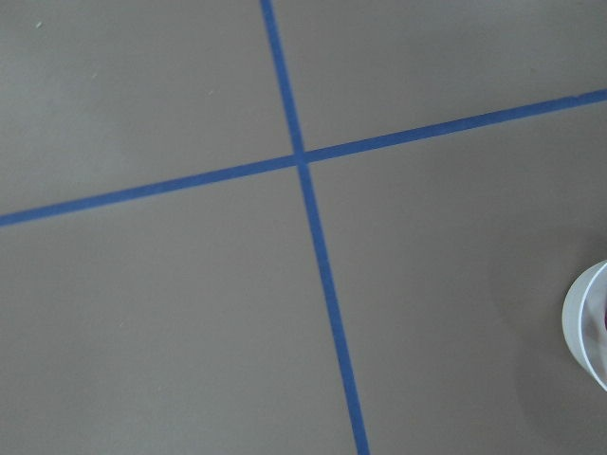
Q: Depth reading at point (29, 263)?
Options: 53 inches | 8 inches | 15 inches | 28 inches
A: 15 inches
Q: Is point (356, 424) more than 20 inches from where the picture was taken?
Options: No | Yes
A: No
Q: please estimate depth for point (401, 204)
Options: 14 inches | 8 inches
A: 14 inches
